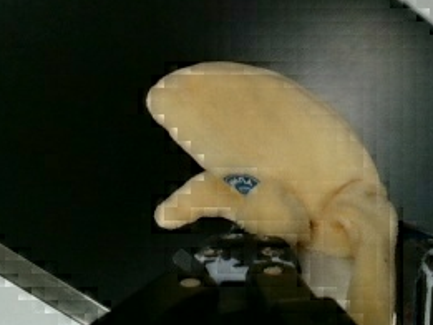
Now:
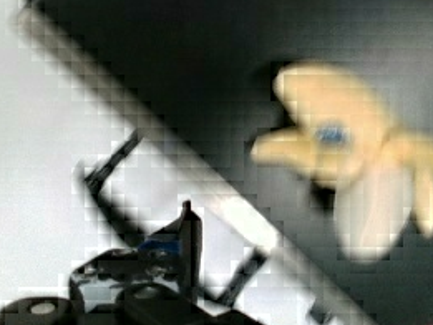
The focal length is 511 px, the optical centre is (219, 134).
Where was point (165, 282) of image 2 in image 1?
on the gripper
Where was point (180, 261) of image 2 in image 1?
on the gripper
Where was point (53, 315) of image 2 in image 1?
on the gripper
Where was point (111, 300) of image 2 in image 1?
on the gripper
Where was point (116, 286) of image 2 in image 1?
on the gripper
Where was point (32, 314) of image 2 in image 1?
on the gripper
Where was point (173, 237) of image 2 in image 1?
on the gripper
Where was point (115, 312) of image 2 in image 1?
on the gripper
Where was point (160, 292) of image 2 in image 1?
on the gripper
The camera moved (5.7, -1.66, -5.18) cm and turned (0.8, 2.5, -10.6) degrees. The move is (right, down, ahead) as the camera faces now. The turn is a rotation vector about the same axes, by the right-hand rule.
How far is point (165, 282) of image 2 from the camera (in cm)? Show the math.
Match in image 1: it moves with the camera, so can't triangulate
Estimated depth ≈ 11.0 cm
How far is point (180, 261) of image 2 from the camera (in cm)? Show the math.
Match in image 1: it moves with the camera, so can't triangulate
Estimated depth ≈ 12.1 cm
